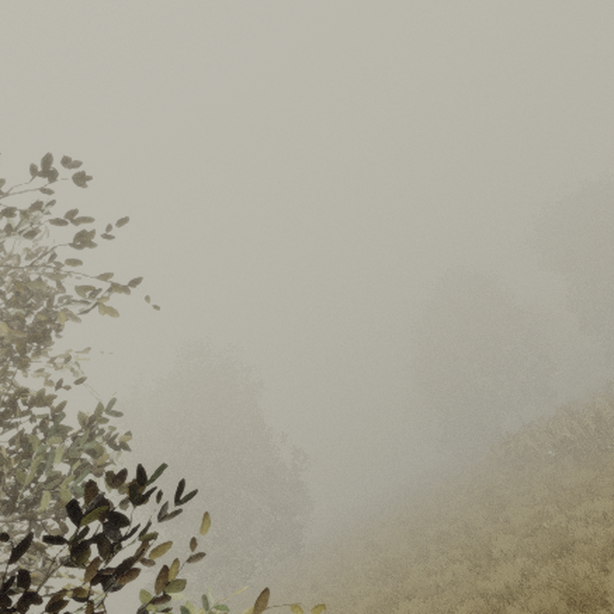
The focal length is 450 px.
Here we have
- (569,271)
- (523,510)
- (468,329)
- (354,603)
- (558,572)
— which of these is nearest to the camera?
(558,572)

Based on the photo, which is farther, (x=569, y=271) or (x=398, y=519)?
(x=569, y=271)

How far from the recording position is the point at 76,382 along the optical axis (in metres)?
4.60

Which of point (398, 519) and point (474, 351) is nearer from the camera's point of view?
point (398, 519)

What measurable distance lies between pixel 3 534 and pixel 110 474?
0.67m

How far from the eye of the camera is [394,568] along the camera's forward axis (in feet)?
46.0

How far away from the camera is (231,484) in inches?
1198

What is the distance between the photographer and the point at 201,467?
2911 cm

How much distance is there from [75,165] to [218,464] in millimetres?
27357

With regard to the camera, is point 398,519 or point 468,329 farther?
point 468,329

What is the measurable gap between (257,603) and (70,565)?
4.15 ft

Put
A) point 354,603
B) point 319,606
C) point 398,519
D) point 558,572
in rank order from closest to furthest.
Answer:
1. point 319,606
2. point 558,572
3. point 354,603
4. point 398,519

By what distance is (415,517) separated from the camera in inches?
951

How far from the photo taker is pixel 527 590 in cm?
773

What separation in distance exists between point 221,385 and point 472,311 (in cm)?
2689
